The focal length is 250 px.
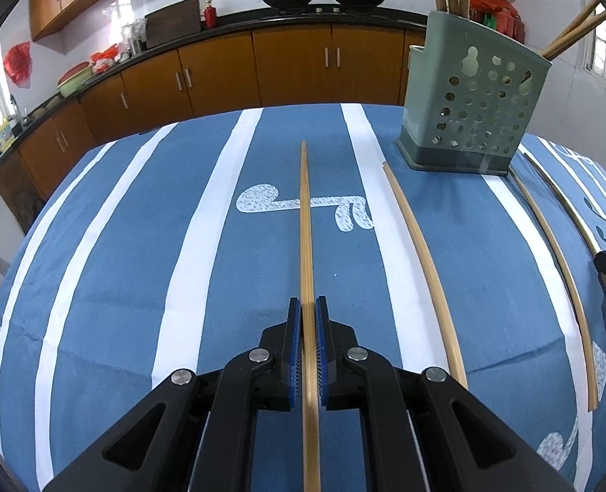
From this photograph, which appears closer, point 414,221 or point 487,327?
point 487,327

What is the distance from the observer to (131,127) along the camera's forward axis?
1.12 metres

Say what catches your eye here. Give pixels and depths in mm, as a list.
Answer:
- long bamboo chopstick (305, 230): 158 mm
- green perforated utensil holder (473, 99): 143 mm

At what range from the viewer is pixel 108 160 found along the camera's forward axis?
0.27 m

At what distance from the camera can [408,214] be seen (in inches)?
6.52

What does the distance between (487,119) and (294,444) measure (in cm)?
26.7

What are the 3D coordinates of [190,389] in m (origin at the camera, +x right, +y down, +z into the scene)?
(-0.033, 0.041, 0.059)

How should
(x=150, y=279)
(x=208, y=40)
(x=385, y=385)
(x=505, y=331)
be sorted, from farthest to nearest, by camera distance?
(x=208, y=40) > (x=150, y=279) > (x=505, y=331) > (x=385, y=385)

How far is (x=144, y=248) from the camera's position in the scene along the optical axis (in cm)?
16.4

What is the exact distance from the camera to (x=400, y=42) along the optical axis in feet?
2.94

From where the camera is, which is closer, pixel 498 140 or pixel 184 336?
pixel 184 336

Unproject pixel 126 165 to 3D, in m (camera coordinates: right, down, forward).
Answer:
(-0.225, -0.101, 0.251)

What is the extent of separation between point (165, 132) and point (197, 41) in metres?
1.04

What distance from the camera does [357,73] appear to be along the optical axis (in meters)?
1.05

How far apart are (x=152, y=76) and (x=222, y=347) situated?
1.45m

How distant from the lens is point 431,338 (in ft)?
0.37

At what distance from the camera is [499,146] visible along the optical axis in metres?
0.18

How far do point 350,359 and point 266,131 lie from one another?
0.828 feet
